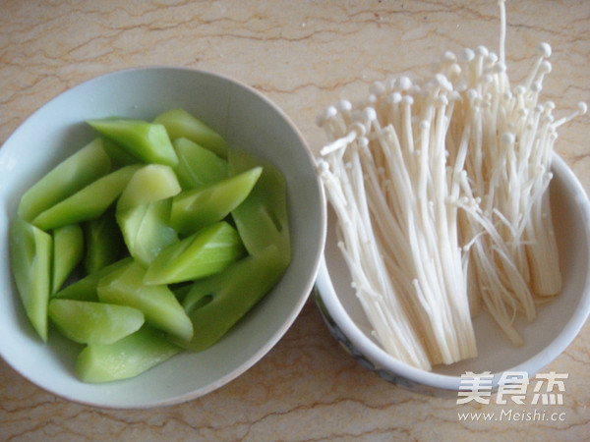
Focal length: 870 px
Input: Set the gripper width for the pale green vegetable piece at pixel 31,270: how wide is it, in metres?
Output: 0.018 metres.
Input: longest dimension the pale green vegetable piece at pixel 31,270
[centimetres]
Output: 5.8 centimetres.
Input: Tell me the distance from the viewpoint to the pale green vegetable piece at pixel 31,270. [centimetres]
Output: 41.3 centimetres.
